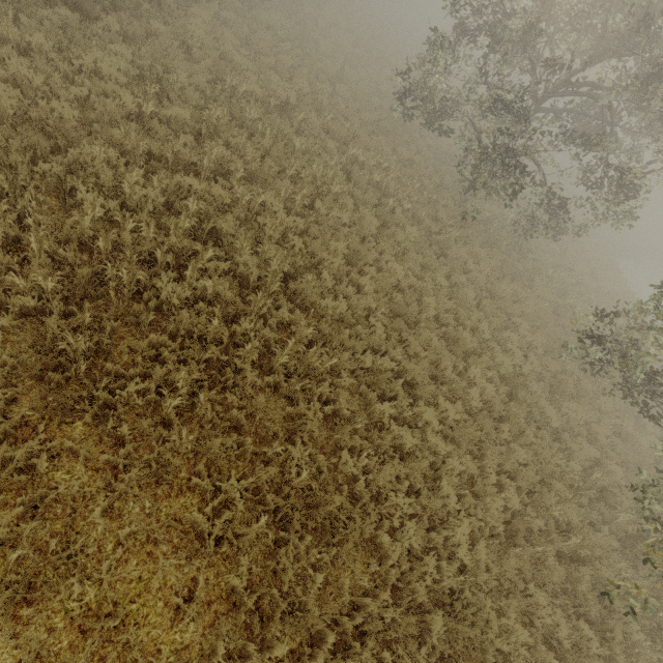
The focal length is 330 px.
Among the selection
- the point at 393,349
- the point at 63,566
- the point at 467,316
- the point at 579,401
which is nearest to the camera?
the point at 63,566

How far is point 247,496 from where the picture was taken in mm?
4750

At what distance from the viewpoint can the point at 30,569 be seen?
11.5ft

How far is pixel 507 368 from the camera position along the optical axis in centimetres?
972

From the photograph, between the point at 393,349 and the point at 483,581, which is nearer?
the point at 483,581

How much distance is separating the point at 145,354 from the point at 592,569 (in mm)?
9932

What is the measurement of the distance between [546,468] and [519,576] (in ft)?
9.30

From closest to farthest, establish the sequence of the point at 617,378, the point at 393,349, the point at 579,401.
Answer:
the point at 393,349 < the point at 579,401 < the point at 617,378

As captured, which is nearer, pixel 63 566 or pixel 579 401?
pixel 63 566

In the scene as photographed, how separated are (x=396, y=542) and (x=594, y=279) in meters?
23.0

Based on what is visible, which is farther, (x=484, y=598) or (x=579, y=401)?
(x=579, y=401)

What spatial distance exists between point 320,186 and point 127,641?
9.62 metres

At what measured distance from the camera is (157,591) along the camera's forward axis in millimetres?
3910

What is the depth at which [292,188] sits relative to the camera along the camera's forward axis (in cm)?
866

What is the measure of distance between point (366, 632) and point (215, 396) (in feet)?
13.3

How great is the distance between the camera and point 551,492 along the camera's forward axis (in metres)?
7.41

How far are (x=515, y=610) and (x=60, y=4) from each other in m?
17.0

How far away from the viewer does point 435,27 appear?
39.9 feet

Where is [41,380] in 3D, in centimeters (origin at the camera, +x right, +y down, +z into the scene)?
(-386, 66, 442)

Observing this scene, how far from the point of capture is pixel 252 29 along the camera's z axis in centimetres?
1438

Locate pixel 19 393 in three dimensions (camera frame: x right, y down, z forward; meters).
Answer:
(-3.96, 0.78, 4.20)

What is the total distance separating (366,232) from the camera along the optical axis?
398 inches

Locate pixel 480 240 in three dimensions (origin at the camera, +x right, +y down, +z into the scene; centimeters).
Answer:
(646, -394, 1441)
